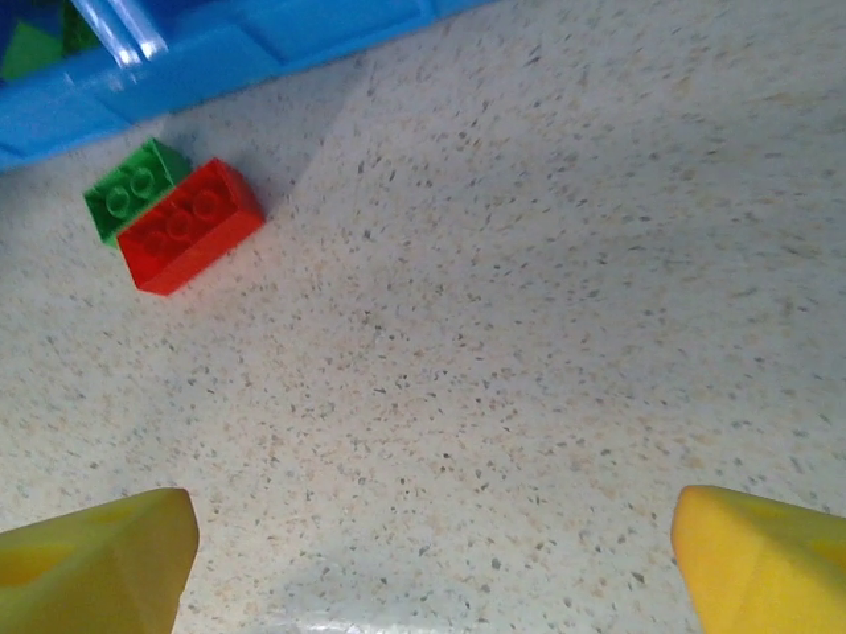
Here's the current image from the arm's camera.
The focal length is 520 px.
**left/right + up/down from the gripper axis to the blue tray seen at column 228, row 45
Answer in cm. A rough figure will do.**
Shift 8 centimetres left and 8 centimetres up.

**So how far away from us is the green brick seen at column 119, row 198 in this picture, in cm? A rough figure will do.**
Close to 25 centimetres.

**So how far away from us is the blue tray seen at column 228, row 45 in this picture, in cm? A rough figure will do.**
Close to 20 centimetres.

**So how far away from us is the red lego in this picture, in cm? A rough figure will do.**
Close to 23 centimetres.

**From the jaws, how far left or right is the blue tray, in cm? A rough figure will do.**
It's 8 centimetres left.

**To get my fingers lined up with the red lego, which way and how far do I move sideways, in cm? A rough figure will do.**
Probably 10 centimetres left.

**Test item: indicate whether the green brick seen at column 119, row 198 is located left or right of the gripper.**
From what I can see, left.

